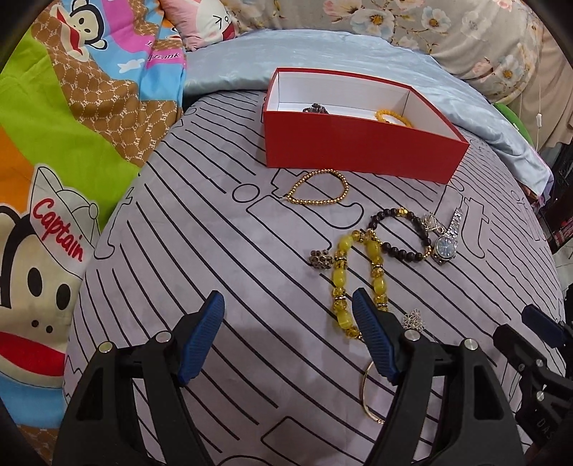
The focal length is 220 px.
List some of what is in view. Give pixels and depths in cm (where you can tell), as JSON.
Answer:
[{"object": "small dark flower brooch", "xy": [319, 259], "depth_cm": 15.8}, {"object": "bed", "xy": [222, 251], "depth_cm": 16.9}, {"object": "gold bead bracelet", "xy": [319, 188]}, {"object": "red box", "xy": [358, 147], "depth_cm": 19.6}, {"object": "yellow bead bracelet", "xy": [358, 283]}, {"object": "orange bead bracelet", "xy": [389, 117]}]

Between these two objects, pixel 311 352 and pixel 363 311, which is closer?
pixel 363 311

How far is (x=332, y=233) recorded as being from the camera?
0.181m

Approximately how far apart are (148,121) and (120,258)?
288 mm

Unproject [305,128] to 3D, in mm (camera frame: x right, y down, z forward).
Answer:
(17, -93, 182)

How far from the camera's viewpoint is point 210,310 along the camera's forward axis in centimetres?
9.3

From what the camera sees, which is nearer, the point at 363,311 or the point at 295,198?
the point at 363,311

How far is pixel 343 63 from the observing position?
1.320 ft

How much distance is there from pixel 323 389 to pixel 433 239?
16.5 cm

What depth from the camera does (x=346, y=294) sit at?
6.04 inches

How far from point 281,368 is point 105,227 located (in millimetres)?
226

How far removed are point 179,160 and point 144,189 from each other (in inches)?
2.19

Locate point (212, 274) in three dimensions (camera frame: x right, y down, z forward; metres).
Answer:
(-0.057, 0.031, 0.159)

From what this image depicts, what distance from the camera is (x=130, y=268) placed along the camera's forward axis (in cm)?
15.4

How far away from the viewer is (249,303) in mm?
149

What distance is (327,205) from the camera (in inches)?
7.77

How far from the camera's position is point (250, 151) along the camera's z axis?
24.0 cm

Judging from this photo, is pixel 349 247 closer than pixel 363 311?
No
